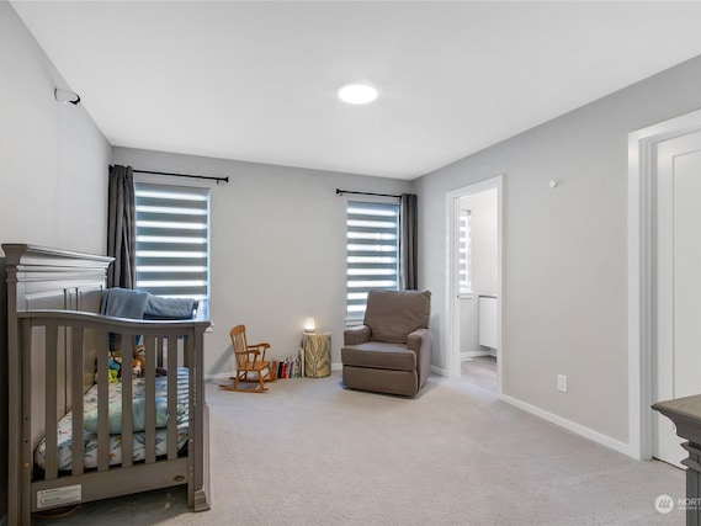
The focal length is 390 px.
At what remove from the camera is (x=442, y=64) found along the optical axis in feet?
7.44

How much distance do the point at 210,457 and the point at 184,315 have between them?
1.05 metres

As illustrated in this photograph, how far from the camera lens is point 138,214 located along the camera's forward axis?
3.97m

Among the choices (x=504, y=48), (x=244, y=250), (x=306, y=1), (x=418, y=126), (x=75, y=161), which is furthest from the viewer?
(x=244, y=250)

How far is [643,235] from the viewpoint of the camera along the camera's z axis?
96.5 inches

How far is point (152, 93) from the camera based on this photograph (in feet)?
8.72

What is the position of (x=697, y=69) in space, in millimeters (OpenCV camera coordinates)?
(1967, -1095, 2182)

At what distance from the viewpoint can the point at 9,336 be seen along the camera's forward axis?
5.38 feet

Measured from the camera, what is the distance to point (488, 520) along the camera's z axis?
1.83 meters

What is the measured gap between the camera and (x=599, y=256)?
2726 mm

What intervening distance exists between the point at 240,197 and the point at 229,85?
188 cm

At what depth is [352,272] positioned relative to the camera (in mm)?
4883

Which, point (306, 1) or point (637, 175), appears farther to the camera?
point (637, 175)

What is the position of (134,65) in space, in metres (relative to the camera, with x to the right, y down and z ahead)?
(-1.28, -1.17, 2.31)

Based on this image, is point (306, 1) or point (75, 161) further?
point (75, 161)

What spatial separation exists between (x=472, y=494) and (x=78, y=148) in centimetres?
334

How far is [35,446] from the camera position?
1770 mm

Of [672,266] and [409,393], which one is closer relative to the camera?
[672,266]

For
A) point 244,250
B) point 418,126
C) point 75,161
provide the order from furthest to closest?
point 244,250 > point 418,126 > point 75,161

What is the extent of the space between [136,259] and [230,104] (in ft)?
6.46

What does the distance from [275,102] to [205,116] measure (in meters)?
0.66

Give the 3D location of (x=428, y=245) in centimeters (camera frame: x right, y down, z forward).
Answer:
(98, -22, 488)

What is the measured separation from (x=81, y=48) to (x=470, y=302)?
5.00 meters
